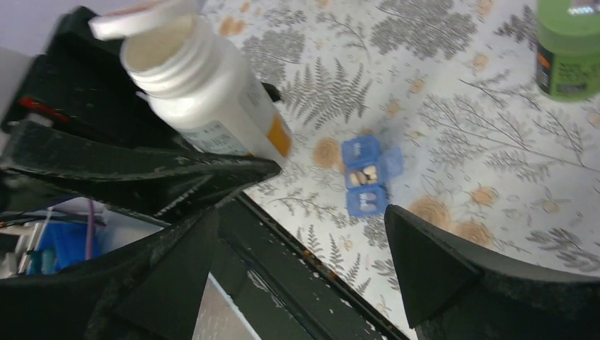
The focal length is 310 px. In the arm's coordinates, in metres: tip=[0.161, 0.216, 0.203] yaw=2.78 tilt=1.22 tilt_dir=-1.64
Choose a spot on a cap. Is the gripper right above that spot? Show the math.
Cap: pixel (130, 21)
Spot straight below the gripper: (426, 229)
Offset right in the picture ≈ -0.012 m
Offset up in the picture ≈ 0.061 m
Picture right, in the arm's axes = (cos(yaw), sin(yaw)) = (cos(2.78), sin(2.78)) = (-0.935, 0.354)
Picture up, in the arm's axes = (-sin(yaw), cos(yaw)) = (-0.354, -0.935)
Move = offset right × picture right + offset up × picture up = -0.012 × (-0.935, 0.354) + 0.061 × (-0.354, -0.935) = (-0.010, -0.061) m
Target = tip + move = (0.161, 0.216) + (-0.010, -0.061) = (0.151, 0.155) m
Distance to move = √((-0.010)² + (-0.061)²) = 0.062 m
Lined up (within 0.02 m)? 0.062 ≥ 0.02, so no
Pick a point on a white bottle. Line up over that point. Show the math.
White bottle: pixel (186, 65)
Spot straight below the gripper: (426, 229)
Offset right in the picture ≈ -0.010 m
Offset up in the picture ≈ 0.053 m
Picture right, in the arm's axes = (cos(yaw), sin(yaw)) = (cos(2.78), sin(2.78)) = (-0.935, 0.354)
Picture up, in the arm's axes = (-sin(yaw), cos(yaw)) = (-0.354, -0.935)
Move = offset right × picture right + offset up × picture up = -0.010 × (-0.935, 0.354) + 0.053 × (-0.354, -0.935) = (-0.009, -0.053) m
Target = tip + move = (0.161, 0.216) + (-0.009, -0.053) = (0.152, 0.163) m
Distance to move = √((-0.009)² + (-0.053)²) = 0.054 m
Lined up already (within 0.02 m)? 0.054 ≥ 0.02, so no
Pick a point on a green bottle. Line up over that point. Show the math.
Green bottle: pixel (567, 72)
Spot straight below the gripper: (426, 229)
Offset right in the picture ≈ 0.121 m
Offset up in the picture ≈ 0.098 m
Picture right, in the arm's axes = (cos(yaw), sin(yaw)) = (cos(2.78), sin(2.78)) = (-0.935, 0.354)
Picture up, in the arm's axes = (-sin(yaw), cos(yaw)) = (-0.354, -0.935)
Move = offset right × picture right + offset up × picture up = 0.121 × (-0.935, 0.354) + 0.098 × (-0.354, -0.935) = (-0.148, -0.049) m
Target = tip + move = (0.161, 0.216) + (-0.148, -0.049) = (0.013, 0.167) m
Distance to move = √((-0.148)² + (-0.049)²) = 0.156 m
Lined up already (within 0.02 m)? 0.156 ≥ 0.02, so no
